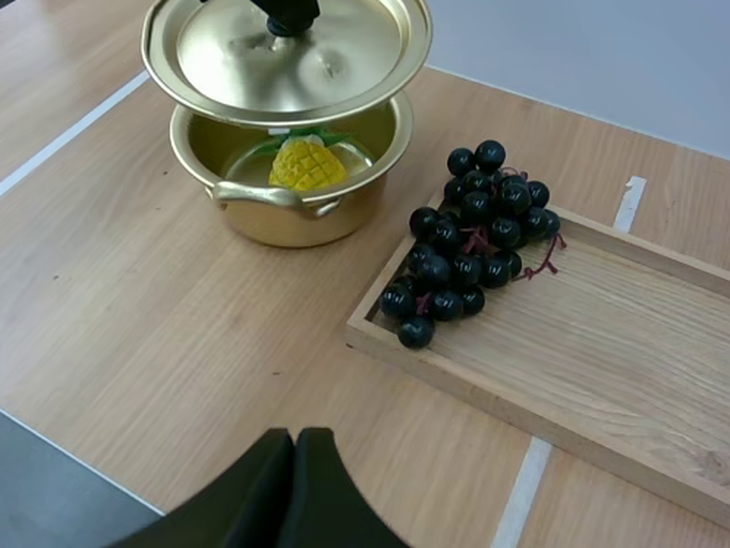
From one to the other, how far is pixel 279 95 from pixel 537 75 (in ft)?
0.941

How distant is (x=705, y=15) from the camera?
41.3 cm

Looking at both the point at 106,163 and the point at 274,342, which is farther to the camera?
the point at 106,163

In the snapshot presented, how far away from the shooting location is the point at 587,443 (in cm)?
30.5

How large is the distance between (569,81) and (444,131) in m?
0.117

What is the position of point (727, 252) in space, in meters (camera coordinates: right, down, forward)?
(0.264, -0.015, 0.412)

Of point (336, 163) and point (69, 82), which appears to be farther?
point (69, 82)

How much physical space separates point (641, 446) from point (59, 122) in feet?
1.705

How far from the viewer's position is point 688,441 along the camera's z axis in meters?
0.316

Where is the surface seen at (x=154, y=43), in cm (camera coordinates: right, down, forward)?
(-12.3, -13.5, 33.5)

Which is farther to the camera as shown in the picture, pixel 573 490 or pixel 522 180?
pixel 522 180

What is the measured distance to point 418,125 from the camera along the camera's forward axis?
50.2 cm

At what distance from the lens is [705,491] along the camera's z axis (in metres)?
0.284

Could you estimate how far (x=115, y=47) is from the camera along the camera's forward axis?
1.887 feet

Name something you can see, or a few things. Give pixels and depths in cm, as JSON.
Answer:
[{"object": "grapes", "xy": [469, 242], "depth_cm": 36.7}]

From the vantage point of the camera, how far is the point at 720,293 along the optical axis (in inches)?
14.85

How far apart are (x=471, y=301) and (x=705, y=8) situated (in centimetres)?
27.8

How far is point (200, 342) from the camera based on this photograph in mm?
365
